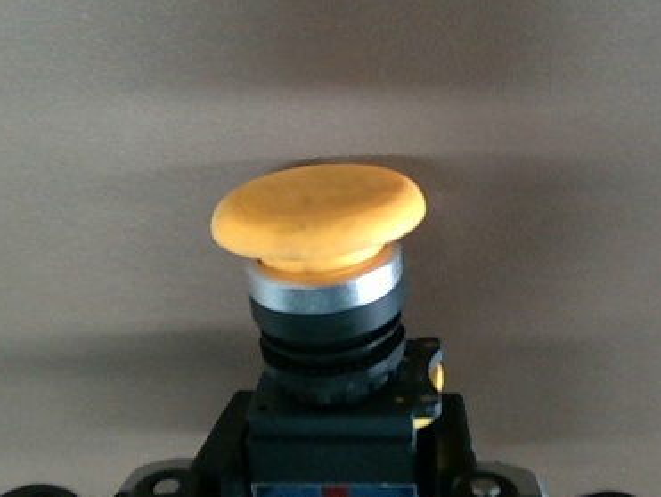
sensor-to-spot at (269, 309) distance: 133 mm
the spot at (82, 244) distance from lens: 169 mm
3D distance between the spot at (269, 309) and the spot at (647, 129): 88 mm
